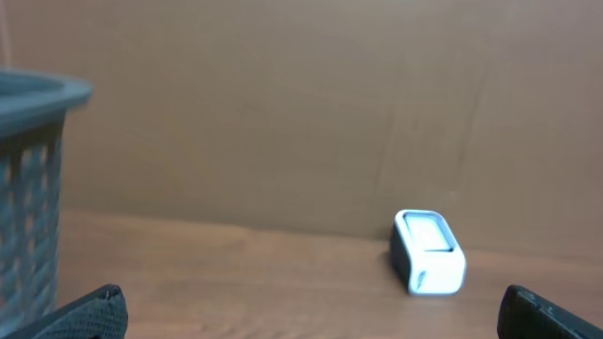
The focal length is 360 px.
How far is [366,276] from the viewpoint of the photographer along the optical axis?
1.886 ft

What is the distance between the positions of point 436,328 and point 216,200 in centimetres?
42.9

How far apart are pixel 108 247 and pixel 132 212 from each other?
0.134 m

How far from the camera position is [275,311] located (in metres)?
0.470

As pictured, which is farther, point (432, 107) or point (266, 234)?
point (266, 234)

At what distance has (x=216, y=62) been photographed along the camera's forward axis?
59.3cm

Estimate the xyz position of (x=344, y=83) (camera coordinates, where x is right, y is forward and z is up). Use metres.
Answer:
(0.072, 0.604, 0.145)

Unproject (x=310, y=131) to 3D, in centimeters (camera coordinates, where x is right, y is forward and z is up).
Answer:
(1.6, 63.1, 6.6)

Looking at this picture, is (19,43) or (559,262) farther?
(559,262)

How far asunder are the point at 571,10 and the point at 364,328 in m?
0.595

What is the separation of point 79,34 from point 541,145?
2.690ft

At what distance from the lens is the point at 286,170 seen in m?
0.655

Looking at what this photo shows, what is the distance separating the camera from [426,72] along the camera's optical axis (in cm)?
59.9

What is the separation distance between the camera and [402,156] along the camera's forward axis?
2.125 feet

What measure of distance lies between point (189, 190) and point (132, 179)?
10.6 cm

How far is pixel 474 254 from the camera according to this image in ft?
2.265

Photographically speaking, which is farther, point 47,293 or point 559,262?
point 559,262

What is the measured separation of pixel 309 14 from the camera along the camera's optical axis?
569 mm

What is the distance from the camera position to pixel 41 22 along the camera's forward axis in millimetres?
573

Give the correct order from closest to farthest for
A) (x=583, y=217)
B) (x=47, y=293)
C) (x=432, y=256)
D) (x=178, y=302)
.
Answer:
(x=47, y=293) < (x=178, y=302) < (x=432, y=256) < (x=583, y=217)

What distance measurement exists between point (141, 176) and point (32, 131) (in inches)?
17.46

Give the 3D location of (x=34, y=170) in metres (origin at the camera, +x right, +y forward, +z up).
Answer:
(-0.185, 0.247, 0.000)

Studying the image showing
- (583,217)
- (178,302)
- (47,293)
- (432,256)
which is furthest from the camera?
(583,217)
